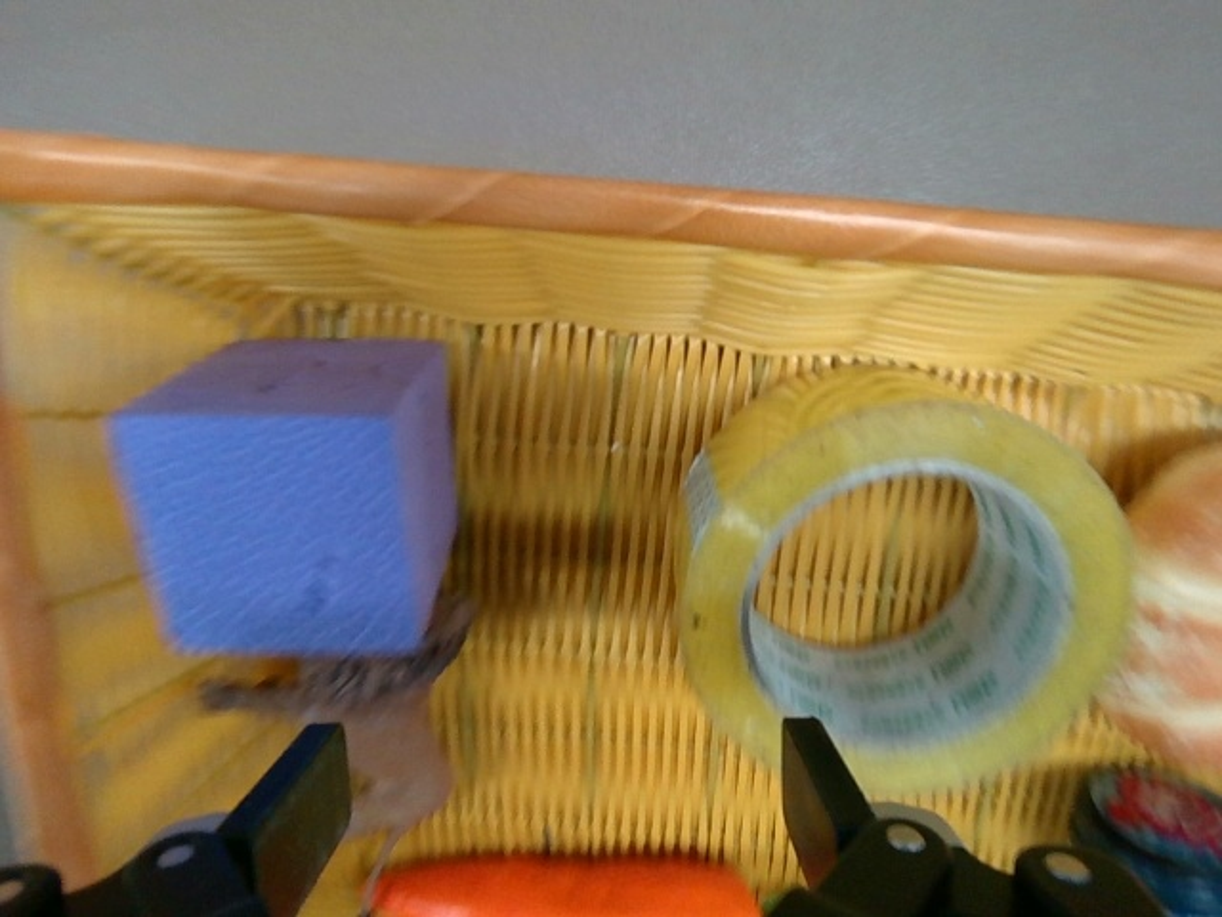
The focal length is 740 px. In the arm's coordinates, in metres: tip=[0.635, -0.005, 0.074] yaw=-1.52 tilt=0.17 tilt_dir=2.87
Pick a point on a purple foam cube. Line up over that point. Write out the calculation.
Purple foam cube: pixel (287, 493)
Where the gripper would land: (591, 587)
Gap right in the picture ≈ -0.061 m
Gap up in the picture ≈ 0.051 m
Picture right, in the arm's axes = (cos(yaw), sin(yaw)) = (cos(-1.52), sin(-1.52)) = (0.051, -0.999)
Picture up, in the arm's axes = (-sin(yaw), cos(yaw)) = (0.999, 0.051)
Move = gap right × picture right + gap up × picture up = -0.061 × (0.051, -0.999) + 0.051 × (0.999, 0.051) = (0.048, 0.064) m
Goal = tip + move = (0.635, -0.005) + (0.048, 0.064) = (0.683, 0.059) m
Length of the move = √(0.048² + 0.064²) = 0.080 m
Lined up already (within 0.02 m)? 0.080 ≥ 0.02, so no
